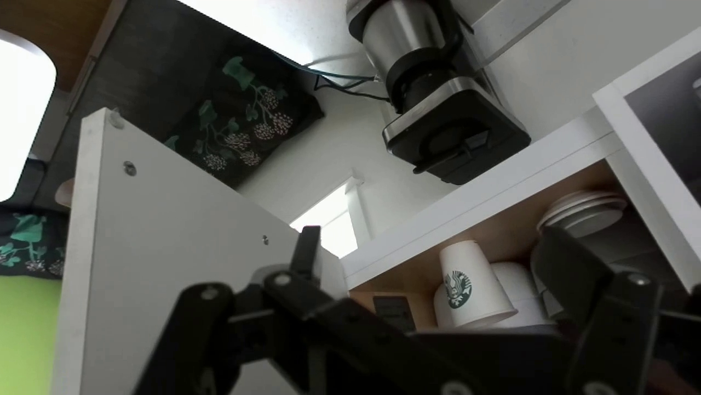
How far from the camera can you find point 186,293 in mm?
107

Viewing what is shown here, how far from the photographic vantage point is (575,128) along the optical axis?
1.282 ft

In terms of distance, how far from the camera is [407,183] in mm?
984

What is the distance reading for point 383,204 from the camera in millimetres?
1028

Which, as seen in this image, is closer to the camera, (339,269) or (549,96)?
(339,269)

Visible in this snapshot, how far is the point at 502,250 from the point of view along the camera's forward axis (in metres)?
0.56

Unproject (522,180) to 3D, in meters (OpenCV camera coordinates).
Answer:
(0.177, -0.019, 0.420)

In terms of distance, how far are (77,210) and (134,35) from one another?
1161 mm

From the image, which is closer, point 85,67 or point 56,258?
point 85,67

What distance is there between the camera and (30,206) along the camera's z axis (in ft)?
5.63

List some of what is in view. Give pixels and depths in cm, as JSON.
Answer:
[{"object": "white paper cup", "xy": [473, 291], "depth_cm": 45.5}]

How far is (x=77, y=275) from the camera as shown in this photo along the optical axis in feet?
0.67

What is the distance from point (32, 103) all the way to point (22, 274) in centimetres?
100.8

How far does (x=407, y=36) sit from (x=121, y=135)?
58.6 centimetres

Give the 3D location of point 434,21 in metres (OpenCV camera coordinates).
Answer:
(0.150, -0.328, 0.744)

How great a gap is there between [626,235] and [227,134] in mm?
1159

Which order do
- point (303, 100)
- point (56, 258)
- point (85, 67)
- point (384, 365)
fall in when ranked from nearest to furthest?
point (384, 365) < point (303, 100) < point (85, 67) < point (56, 258)

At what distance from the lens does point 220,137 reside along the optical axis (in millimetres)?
1342
